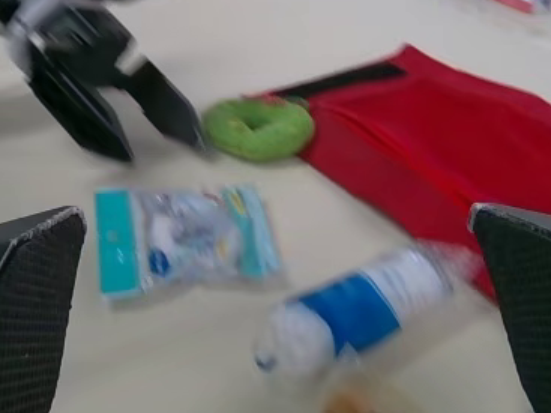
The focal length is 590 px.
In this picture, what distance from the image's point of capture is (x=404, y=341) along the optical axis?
0.275m

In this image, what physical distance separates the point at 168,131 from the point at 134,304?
0.145m

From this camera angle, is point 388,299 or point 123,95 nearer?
point 388,299

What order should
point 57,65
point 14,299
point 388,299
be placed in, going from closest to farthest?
point 14,299, point 388,299, point 57,65

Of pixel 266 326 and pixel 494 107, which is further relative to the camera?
pixel 494 107

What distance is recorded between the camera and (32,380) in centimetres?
7.3

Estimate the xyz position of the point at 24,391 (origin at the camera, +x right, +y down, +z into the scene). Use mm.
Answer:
(-31, 23, 71)

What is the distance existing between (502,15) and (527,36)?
0.182 ft

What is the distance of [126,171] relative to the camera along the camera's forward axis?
367 mm

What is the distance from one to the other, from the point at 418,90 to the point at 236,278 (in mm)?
235

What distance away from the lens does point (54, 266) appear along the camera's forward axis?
0.278ft

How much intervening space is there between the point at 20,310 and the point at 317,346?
0.614 ft

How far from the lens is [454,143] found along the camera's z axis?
1.282 feet

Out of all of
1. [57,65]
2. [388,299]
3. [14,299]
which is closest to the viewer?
[14,299]

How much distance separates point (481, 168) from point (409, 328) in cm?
13.3

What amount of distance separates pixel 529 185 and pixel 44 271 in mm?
329

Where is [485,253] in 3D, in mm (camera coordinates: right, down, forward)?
(35, 8, 103)

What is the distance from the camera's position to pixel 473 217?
0.107m

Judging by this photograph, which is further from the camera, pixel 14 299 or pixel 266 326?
pixel 266 326

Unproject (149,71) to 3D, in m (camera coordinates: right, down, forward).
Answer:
(-0.083, -0.090, 0.380)

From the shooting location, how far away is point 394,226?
341 mm

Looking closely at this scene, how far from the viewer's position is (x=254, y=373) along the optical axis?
0.839ft

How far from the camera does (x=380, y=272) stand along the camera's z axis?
0.900 feet
